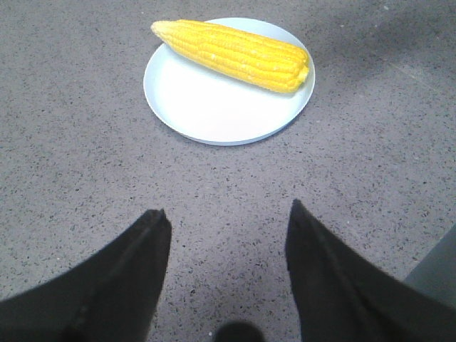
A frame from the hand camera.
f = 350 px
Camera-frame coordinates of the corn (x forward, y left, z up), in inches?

[13.7, -1.6, 3.6]

